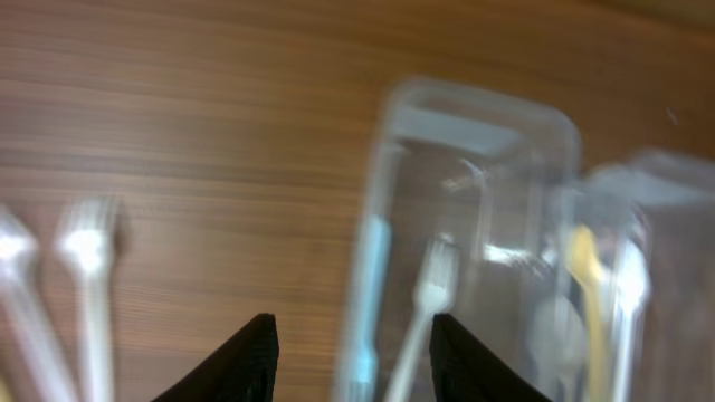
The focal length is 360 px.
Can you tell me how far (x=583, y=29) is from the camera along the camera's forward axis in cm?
36.8

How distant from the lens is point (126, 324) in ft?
0.909

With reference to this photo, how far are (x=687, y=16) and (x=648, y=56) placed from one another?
0.070 m

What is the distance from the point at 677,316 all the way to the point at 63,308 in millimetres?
544

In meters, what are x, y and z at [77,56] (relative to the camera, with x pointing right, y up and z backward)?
(-0.228, 0.118, -0.291)

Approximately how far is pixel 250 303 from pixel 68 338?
13.5cm

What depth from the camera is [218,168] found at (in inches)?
11.78

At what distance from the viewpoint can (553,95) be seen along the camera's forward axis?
35.5cm

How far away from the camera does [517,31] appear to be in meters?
0.356

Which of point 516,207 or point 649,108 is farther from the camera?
point 649,108

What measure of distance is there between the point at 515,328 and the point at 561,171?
15.5cm

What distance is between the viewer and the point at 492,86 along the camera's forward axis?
346mm

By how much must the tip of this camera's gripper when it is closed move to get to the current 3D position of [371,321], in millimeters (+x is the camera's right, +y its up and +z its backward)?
(12, -66, -210)

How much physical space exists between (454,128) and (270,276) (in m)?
0.190

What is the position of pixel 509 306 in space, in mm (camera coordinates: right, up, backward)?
(137, -94, -326)

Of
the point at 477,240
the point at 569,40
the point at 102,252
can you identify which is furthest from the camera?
the point at 569,40

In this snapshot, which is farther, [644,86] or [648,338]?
[644,86]

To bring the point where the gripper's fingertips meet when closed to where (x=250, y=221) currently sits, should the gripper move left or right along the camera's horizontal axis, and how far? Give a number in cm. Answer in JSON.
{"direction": "left", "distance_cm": 8.7}

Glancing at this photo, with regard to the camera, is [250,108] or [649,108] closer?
[250,108]

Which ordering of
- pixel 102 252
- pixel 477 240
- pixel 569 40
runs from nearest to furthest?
pixel 102 252 < pixel 477 240 < pixel 569 40

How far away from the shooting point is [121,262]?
0.281 m

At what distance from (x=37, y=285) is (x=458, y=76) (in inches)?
15.31

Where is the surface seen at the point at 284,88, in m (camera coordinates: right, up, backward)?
(-0.064, 0.099, -0.314)

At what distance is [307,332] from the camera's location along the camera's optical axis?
0.976 feet

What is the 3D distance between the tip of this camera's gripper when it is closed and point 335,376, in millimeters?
231

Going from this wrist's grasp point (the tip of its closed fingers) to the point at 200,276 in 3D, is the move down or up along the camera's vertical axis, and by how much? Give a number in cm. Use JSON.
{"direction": "down", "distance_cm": 2.6}

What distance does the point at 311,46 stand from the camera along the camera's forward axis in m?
0.322
